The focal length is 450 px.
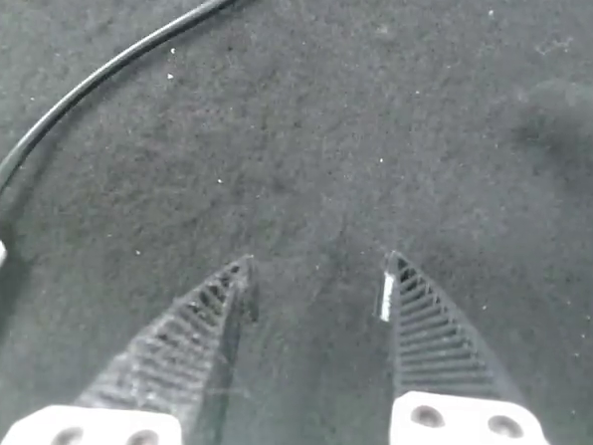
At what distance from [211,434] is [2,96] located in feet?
0.501

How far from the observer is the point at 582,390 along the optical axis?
143 millimetres

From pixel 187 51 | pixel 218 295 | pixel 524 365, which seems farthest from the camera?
pixel 187 51

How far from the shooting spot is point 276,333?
5.99 inches

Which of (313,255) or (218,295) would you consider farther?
(313,255)

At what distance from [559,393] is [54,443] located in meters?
0.141

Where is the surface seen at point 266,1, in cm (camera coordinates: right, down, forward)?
(-1.1, -8.3, 16.9)

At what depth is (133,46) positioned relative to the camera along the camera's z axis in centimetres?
17.0

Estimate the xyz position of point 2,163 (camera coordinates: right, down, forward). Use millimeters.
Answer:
(-108, -22, 167)

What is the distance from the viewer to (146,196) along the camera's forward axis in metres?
0.162

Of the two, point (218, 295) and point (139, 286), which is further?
point (139, 286)

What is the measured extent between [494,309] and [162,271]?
112mm

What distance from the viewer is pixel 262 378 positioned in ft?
0.494

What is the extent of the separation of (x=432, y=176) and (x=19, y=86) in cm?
15.6

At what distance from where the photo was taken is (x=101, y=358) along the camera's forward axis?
15.6 cm

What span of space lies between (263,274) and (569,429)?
108 millimetres

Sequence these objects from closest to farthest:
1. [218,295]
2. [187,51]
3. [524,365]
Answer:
[218,295], [524,365], [187,51]

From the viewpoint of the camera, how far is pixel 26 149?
16.7 cm

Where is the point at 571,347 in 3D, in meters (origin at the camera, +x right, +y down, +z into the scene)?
(0.087, 0.040, 0.144)

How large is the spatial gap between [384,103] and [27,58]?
136 mm

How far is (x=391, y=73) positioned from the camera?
0.529 ft

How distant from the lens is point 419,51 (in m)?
0.161
